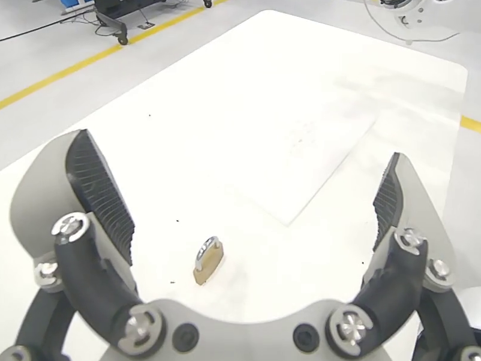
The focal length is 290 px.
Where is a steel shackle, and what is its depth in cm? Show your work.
Location: (208, 259)
Edges: (195, 280), (219, 240)
Size in pixels = √((219 - 195)² + (280 - 240)²) = 47 px
True size ≈ 5.0 cm
Depth = focal length × true size / size in pixels = 290 × 5.0 / 47 = 30.9 cm
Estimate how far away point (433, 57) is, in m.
0.721
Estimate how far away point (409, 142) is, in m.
0.500
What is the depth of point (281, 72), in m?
0.639
